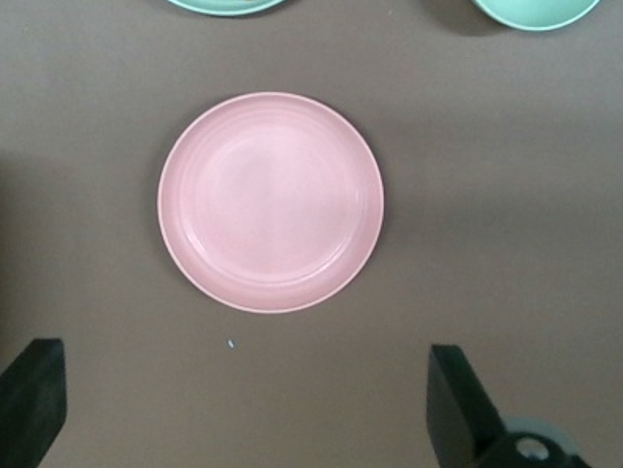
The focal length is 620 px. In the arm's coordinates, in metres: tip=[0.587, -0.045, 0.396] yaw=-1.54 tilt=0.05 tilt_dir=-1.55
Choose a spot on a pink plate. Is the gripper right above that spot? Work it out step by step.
Pink plate: pixel (270, 186)
Where the gripper would land: (256, 175)
Gap right in the picture: about 0.013 m
Gap up in the picture: about -0.010 m
Picture right, in the arm's axes = (cos(yaw), sin(yaw)) = (cos(-1.54), sin(-1.54)) = (0.031, -1.000)
Picture up, in the arm's axes = (-sin(yaw), cos(yaw)) = (1.000, 0.031)
Move = gap right * picture right + gap up * picture up = 0.013 * (0.031, -1.000) + (-0.010) * (1.000, 0.031) = (-0.010, -0.013) m
New position = tip + move = (0.587, -0.045) + (-0.010, -0.013) = (0.577, -0.058) m
Length of the move = sqrt((-0.010)^2 + (-0.013)^2) = 0.016 m
Lined up (within 0.02 m)? 0.016 < 0.02, so yes
